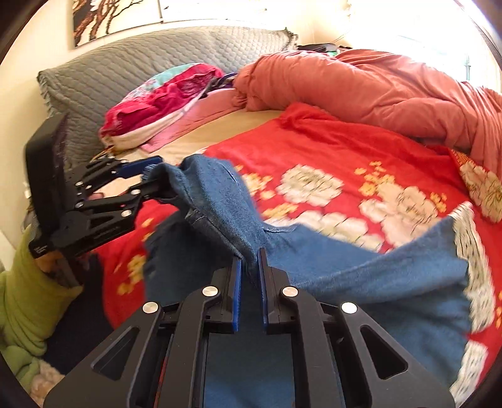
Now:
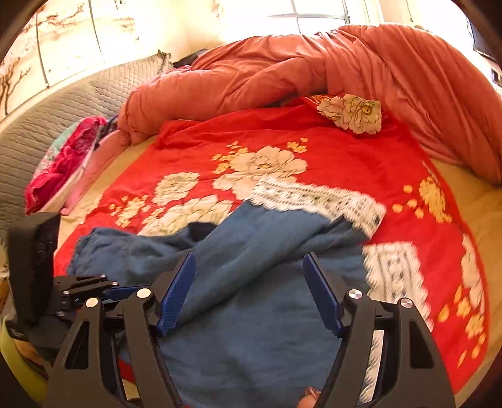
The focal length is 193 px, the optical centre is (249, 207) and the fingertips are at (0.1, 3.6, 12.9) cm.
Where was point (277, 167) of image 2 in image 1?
[423, 219]
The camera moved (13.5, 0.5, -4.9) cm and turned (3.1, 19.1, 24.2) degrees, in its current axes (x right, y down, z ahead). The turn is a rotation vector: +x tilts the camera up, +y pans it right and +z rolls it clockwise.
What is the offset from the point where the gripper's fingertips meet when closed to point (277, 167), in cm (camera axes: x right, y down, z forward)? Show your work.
In image 1: (423, 219)
Lens distortion: too large to triangulate
Depth ≈ 34.9 cm
Right of the camera = (x - centre x) × depth / focal length = (277 - 249) × 34.9 / 193 = 5.1 cm
Down from the camera = (y - centre y) × depth / focal length = (167 - 207) × 34.9 / 193 = -7.2 cm
Offset = (right, down, depth) - fingertips = (5.1, -7.2, 34.9) - (0.1, 3.6, 12.9) = (5.0, -10.8, 22.0) cm
Is that point where the fingertips would close? no
